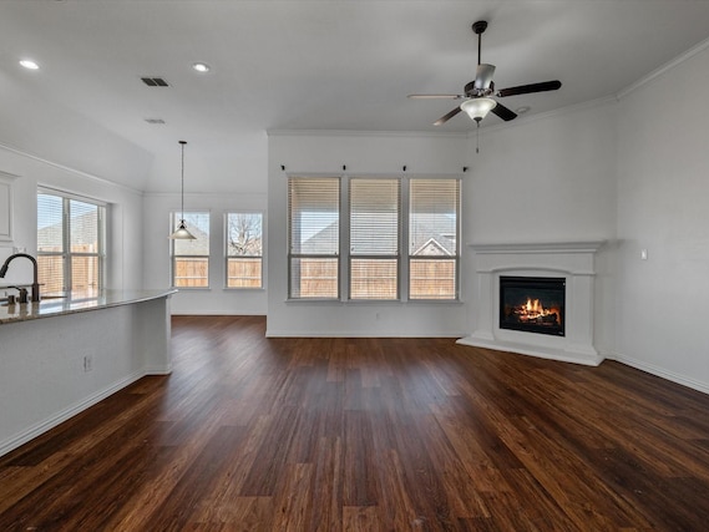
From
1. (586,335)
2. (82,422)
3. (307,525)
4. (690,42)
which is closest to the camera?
(307,525)

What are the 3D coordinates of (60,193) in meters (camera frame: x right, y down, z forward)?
(-4.93, -1.21, 5.62)

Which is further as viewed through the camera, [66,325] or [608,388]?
[608,388]

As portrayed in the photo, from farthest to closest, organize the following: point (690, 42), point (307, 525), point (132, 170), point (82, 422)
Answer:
point (132, 170) > point (690, 42) > point (82, 422) > point (307, 525)

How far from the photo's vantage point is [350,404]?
2936mm

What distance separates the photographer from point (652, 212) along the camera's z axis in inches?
149

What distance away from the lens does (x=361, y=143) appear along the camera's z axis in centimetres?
541

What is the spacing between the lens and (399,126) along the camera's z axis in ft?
16.8

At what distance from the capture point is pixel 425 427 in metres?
2.52

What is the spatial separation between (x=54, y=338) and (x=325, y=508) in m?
2.42

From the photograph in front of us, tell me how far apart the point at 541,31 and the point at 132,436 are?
4718 millimetres

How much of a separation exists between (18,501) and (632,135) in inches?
247

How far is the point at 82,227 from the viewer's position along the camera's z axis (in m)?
6.34

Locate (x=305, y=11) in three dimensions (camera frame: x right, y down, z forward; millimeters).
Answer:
(-401, -2108, 2764)

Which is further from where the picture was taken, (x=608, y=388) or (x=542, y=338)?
(x=542, y=338)

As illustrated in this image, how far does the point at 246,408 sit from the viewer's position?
9.38ft

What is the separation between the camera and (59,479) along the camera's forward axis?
6.32 feet

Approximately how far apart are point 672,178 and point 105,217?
360 inches

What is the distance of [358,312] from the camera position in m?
5.47

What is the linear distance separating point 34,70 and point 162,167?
11.3ft

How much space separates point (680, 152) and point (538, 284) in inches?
80.9

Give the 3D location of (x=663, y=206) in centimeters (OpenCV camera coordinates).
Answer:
(341, -66, 364)

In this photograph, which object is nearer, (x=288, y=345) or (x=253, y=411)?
(x=253, y=411)
